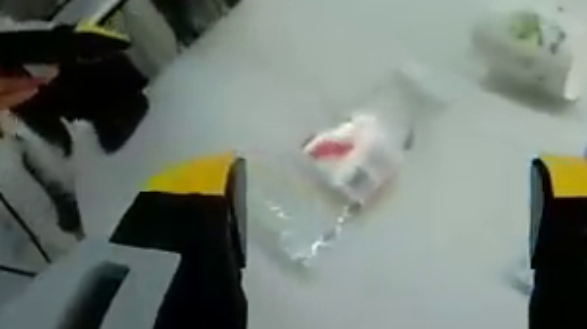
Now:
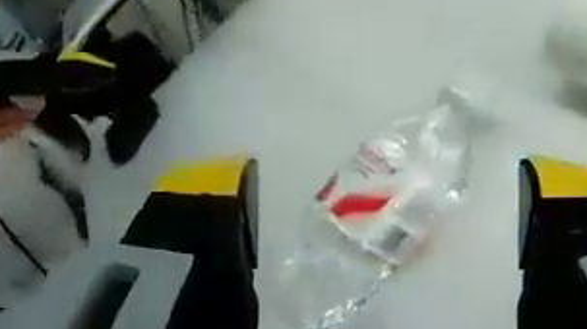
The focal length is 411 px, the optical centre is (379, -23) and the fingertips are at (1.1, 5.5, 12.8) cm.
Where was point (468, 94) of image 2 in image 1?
[412, 77]
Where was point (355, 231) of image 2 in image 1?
[325, 170]
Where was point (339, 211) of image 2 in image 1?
[310, 159]
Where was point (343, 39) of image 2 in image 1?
[314, 44]
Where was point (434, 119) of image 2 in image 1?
[385, 99]
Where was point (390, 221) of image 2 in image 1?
[353, 164]
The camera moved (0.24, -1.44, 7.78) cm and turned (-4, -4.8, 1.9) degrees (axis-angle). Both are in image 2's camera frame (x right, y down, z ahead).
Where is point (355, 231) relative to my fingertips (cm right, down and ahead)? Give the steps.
Same point in image 1: (325, 170)
Lens distortion: too large to triangulate
Estimated depth ≈ 16.8 cm
Right of the camera ≈ -1.2 cm
Down from the camera ≈ 12.1 cm
Offset = (right, down, depth) - fingertips = (-1.2, 12.1, 16.8) - (1.1, 5.5, 12.8) = (-2.3, 6.6, 4.0) cm
Between the fingers? no
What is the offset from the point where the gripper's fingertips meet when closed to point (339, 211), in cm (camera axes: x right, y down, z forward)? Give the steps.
Same point in image 1: (310, 159)
Lens distortion: too large to triangulate
Estimated depth ≈ 17.6 cm
Right of the camera ≈ -1.9 cm
Down from the camera ≈ 11.5 cm
Offset = (right, down, depth) - fingertips = (-1.9, 11.5, 17.6) - (1.1, 5.5, 12.8) = (-3.0, 6.0, 4.8) cm
Between the fingers? no
